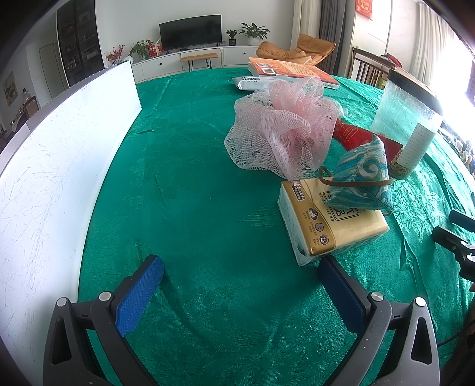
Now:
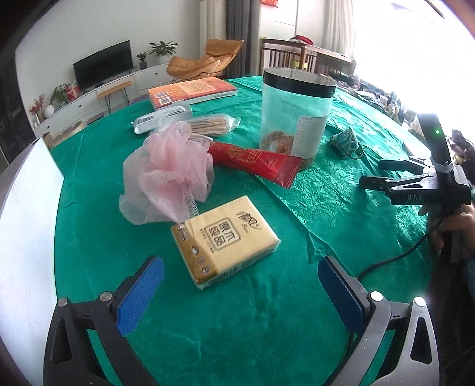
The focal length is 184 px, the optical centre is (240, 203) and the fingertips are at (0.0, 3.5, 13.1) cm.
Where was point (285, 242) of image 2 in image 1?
[384, 241]
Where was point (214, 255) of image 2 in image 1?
[333, 224]
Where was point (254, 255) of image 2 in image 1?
[367, 237]
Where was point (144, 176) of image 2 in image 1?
[272, 114]
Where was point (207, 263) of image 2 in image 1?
[325, 232]
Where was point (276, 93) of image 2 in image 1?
[400, 93]
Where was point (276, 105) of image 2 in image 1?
[395, 106]
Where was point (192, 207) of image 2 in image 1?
[307, 170]
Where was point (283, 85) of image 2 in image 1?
[409, 87]
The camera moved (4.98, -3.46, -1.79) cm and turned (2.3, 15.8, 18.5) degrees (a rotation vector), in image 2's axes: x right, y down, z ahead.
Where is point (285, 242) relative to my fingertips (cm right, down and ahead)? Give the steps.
Match in image 1: (384, 241)
Lens distortion: too large to triangulate
Estimated depth ≈ 16.6 cm
Right of the camera ≈ 4.2 cm
Down from the camera ≈ 3.6 cm
From the fingertips = (right, down, depth) - fingertips = (4.2, 3.6, 16.6) - (0.0, 3.5, 13.1) = (4.2, 0.1, 3.5) cm
Between the fingers? no
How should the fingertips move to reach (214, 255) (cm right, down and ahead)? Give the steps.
Match in image 1: (333, 224)
Lens distortion: too large to triangulate
Estimated depth ≈ 13.1 cm
Right of the camera = (x - centre x) × depth / focal length = (214 - 240) × 13.1 / 184 = -1.9 cm
Down from the camera = (y - centre y) × depth / focal length = (255 - 203) × 13.1 / 184 = 3.7 cm
From the fingertips = (right, down, depth) - fingertips = (-1.9, 3.7, 13.1) - (0.0, 3.5, 13.1) = (-1.9, 0.2, 0.0) cm
Between the fingers? yes
